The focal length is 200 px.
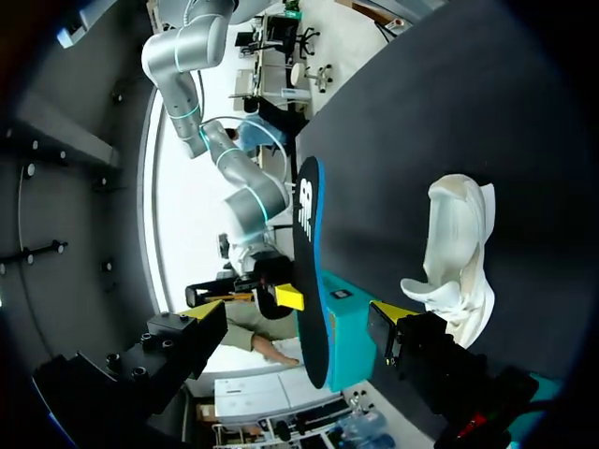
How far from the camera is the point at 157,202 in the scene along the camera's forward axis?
266.4 centimetres

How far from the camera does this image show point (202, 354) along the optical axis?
72mm

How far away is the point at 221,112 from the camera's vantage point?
283.6 centimetres

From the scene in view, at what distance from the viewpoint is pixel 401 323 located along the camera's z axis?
0.067 meters

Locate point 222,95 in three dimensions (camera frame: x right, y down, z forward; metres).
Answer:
(-1.372, -2.424, 2.796)

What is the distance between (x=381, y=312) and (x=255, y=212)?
390 mm

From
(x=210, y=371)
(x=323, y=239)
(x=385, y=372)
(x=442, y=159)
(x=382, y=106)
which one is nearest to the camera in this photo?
(x=442, y=159)

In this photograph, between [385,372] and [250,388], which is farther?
[250,388]

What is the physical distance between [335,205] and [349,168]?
14.9cm

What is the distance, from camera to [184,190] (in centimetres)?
278.2

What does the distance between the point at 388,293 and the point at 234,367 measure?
344.5 cm

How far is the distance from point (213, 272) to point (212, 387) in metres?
2.146

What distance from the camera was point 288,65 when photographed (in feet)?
10.138

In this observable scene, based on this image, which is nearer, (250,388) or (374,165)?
(374,165)

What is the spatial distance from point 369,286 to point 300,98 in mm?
2997

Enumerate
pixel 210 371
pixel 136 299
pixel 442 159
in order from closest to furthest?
pixel 442 159
pixel 136 299
pixel 210 371

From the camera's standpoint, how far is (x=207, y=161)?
2856mm

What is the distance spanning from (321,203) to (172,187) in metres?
3.368

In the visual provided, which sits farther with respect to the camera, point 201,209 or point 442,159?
point 201,209

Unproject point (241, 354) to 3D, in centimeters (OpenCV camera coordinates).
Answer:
(-105.3, 229.8, 302.6)

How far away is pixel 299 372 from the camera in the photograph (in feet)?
8.941

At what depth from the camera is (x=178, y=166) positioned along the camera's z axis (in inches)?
107.29

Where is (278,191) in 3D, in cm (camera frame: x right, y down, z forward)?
(-4.7, -9.1, 46.5)
